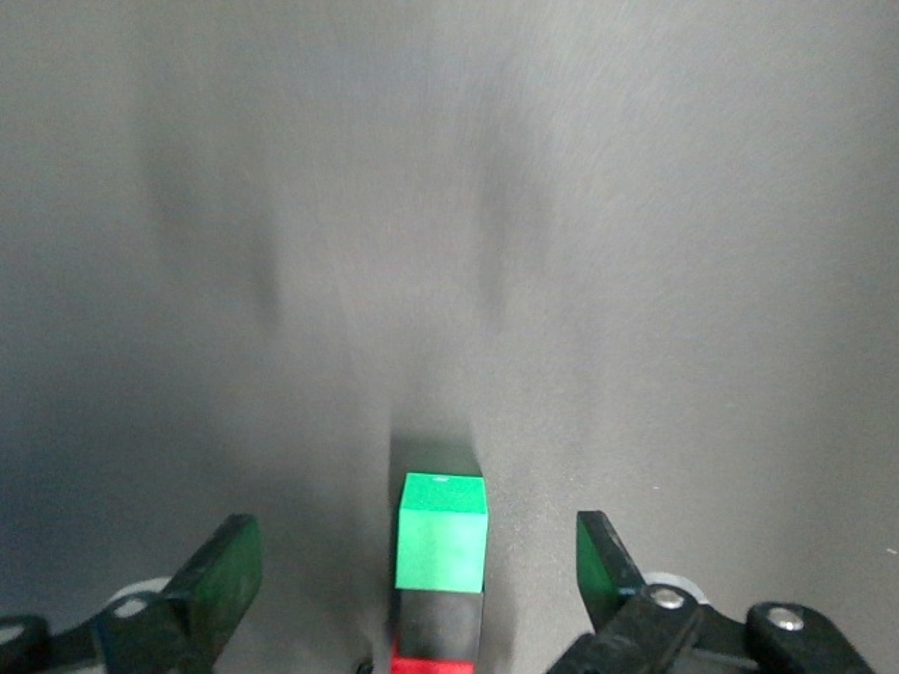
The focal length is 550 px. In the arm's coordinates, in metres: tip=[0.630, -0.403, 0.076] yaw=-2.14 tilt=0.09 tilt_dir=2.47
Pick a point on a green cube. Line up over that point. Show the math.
Green cube: pixel (441, 539)
Spot straight below the gripper: (432, 449)
Error right in the picture ≈ 0.005 m
Error up in the picture ≈ -0.022 m
Picture right, in the arm's axes = (cos(yaw), sin(yaw)) = (cos(-2.14), sin(-2.14)) = (-0.539, -0.842)
Picture up, in the arm's axes = (-sin(yaw), cos(yaw)) = (0.842, -0.539)
Move = error right × picture right + error up × picture up = 0.005 × (-0.539, -0.842) + (-0.022) × (0.842, -0.539) = (-0.021, 0.008) m
Target = tip + move = (0.630, -0.403) + (-0.021, 0.008) = (0.609, -0.395) m
Distance to move = √((-0.021)² + 0.008²) = 0.022 m
Lined up to begin with (within 0.02 m)? 0.022 ≥ 0.02, so no
